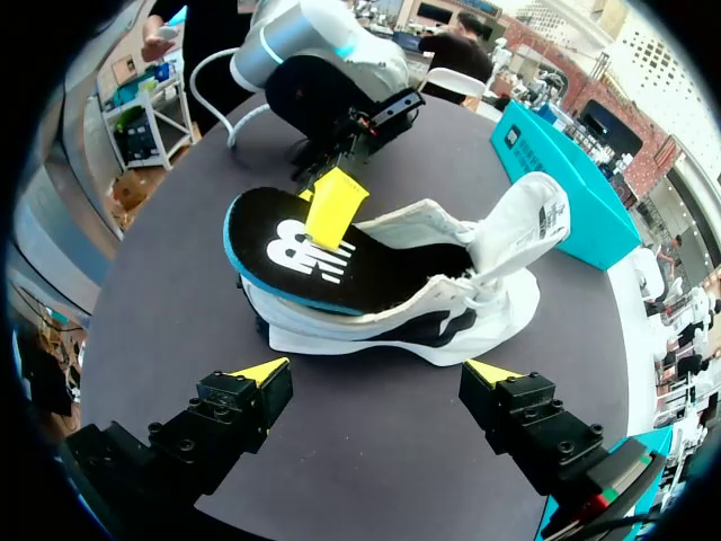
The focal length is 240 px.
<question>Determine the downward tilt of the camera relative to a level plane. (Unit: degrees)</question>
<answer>60</answer>
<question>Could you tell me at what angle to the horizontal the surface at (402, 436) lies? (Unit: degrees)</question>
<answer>0</answer>
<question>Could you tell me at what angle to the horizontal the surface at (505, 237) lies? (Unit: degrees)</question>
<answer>70</answer>
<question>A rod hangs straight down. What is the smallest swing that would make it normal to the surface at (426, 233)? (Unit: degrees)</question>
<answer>68</answer>
